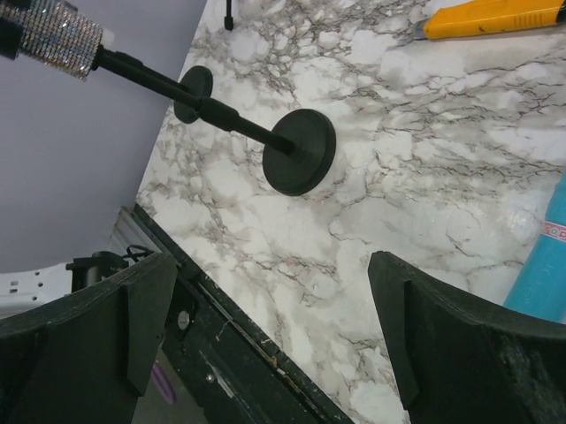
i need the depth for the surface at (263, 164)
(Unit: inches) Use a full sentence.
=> The image puts the surface at (263, 164) at a depth of 18.2 in.
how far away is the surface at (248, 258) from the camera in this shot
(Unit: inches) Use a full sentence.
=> The surface at (248, 258) sits 18.4 in from the camera.
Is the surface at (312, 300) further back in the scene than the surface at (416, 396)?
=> Yes
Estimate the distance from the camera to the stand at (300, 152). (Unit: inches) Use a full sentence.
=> The camera depth at the stand at (300, 152) is 16.3 in.
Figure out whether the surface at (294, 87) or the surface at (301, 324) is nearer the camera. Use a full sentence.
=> Between the surface at (301, 324) and the surface at (294, 87), the one closer to the camera is the surface at (301, 324).
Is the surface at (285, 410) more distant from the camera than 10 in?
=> Yes
